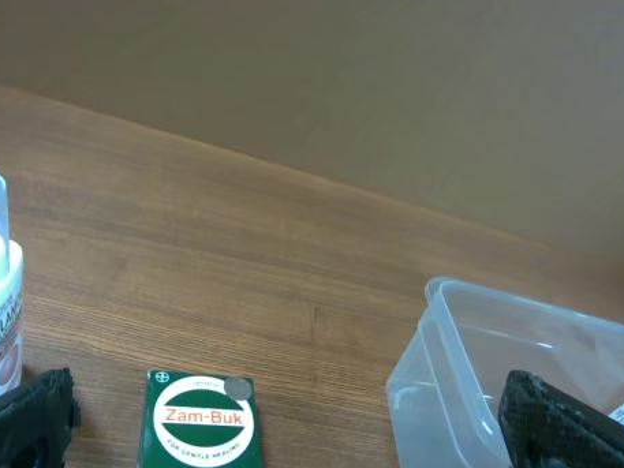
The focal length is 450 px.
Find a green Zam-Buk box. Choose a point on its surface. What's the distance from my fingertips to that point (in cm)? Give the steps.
Where the fingertips would meet: pixel (286, 392), depth ~ 9.5 cm
Green Zam-Buk box: pixel (200, 427), depth ~ 23.8 cm
Ahead = object depth - fingertip depth = 23.8 - 9.5 = 14.3 cm
Right of the fingertips ~ -4.8 cm
Down from the fingertips ~ 7.0 cm
Straight-line distance = sqrt(ahead**2 + right**2 + down**2) = sqrt(14.3**2 + (-4.8)**2 + 7.0**2) = 16.6 cm
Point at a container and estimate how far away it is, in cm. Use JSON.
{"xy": [490, 332], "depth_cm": 31.8}
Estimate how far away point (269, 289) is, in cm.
39.2
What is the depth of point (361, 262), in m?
0.478
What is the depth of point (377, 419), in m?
0.312
